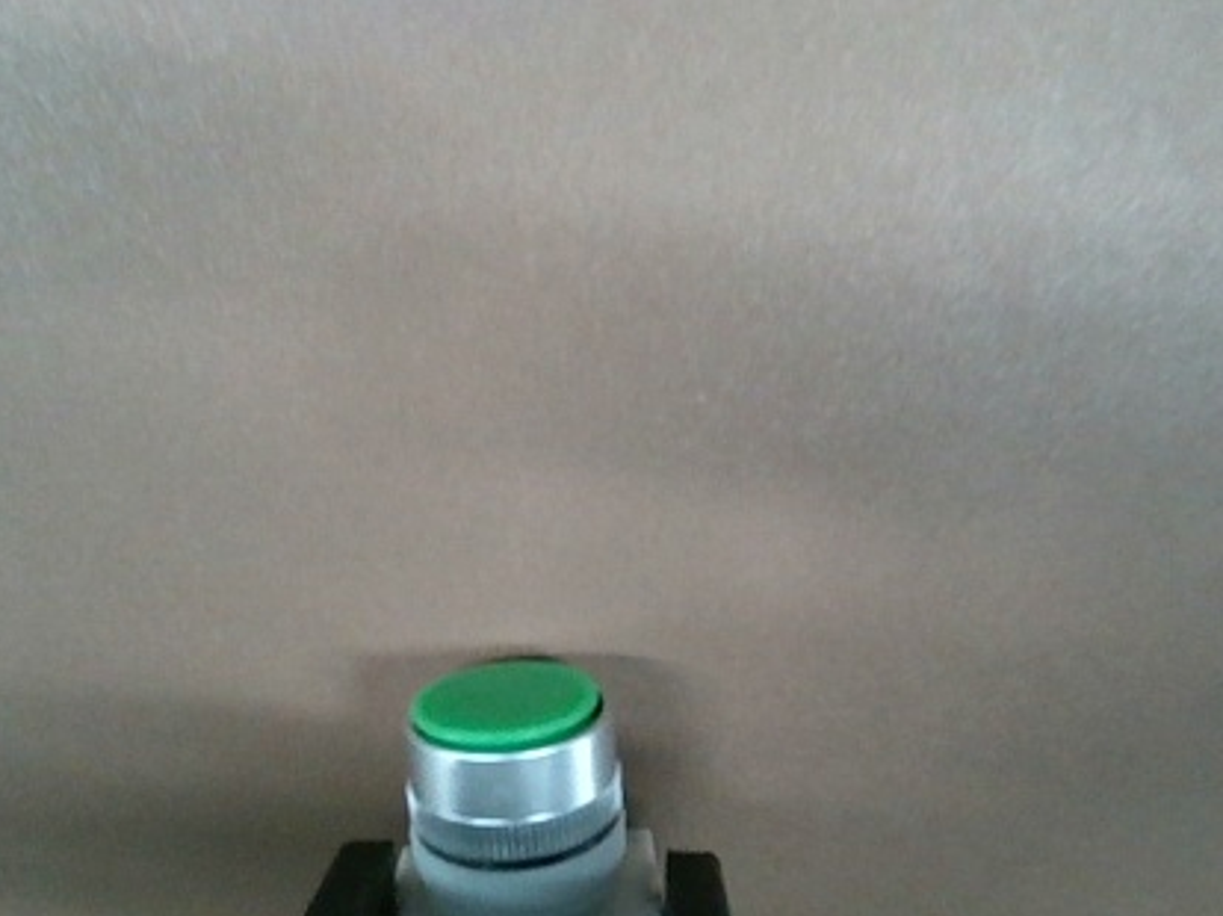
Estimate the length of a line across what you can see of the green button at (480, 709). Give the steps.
True span ≈ 2.5 cm
Edge pixels: (411, 716), (602, 697)
Span in the image = √((602 - 411)² + (716 - 697)²) = 192 px
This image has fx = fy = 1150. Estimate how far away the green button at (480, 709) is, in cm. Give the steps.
Distance = focal length × true span / span in the image = 1150 × 2.5 / 192 = 15.0 cm
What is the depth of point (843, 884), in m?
0.172
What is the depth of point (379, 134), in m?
0.138
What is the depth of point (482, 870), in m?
0.142
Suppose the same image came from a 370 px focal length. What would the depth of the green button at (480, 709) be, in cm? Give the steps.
Distance = focal length × true span / span in the image = 370 × 2.5 / 192 = 4.8 cm
